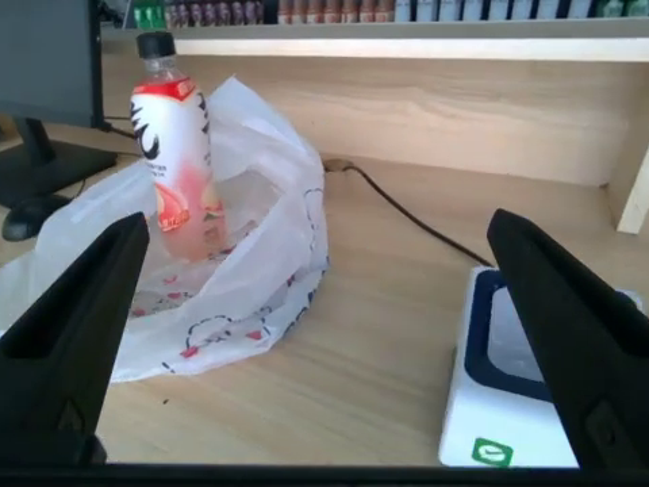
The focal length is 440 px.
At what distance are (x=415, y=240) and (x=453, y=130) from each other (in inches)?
7.51

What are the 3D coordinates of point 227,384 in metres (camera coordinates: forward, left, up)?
(0.294, 0.066, -0.096)

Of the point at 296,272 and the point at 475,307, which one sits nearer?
the point at 475,307

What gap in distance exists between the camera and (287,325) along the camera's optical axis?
320 millimetres

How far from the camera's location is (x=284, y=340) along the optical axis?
329mm

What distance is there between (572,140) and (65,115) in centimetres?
57.0

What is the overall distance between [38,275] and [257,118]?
236 millimetres

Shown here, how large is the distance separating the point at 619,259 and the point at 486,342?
0.789 feet

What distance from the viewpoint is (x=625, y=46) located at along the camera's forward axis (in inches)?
14.65

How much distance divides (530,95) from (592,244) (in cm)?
18.1

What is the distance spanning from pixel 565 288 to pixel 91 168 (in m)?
0.66

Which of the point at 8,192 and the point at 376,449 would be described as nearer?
the point at 376,449

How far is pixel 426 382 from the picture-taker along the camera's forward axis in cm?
29.4

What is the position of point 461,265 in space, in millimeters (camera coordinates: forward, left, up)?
(401, -120, -20)

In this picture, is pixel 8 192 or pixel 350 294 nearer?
pixel 350 294

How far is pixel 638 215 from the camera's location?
422 millimetres

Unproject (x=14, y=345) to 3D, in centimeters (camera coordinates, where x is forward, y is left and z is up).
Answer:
(7.1, 5.3, -1.8)

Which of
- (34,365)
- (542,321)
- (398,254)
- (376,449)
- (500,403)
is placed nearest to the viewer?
(34,365)

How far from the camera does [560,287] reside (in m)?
0.10

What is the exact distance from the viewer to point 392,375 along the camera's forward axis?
29.9cm

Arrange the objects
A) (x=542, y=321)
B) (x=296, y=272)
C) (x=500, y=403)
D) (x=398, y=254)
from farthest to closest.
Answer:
(x=398, y=254), (x=296, y=272), (x=500, y=403), (x=542, y=321)

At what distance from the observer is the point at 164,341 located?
0.26m

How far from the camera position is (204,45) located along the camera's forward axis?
52.9 centimetres
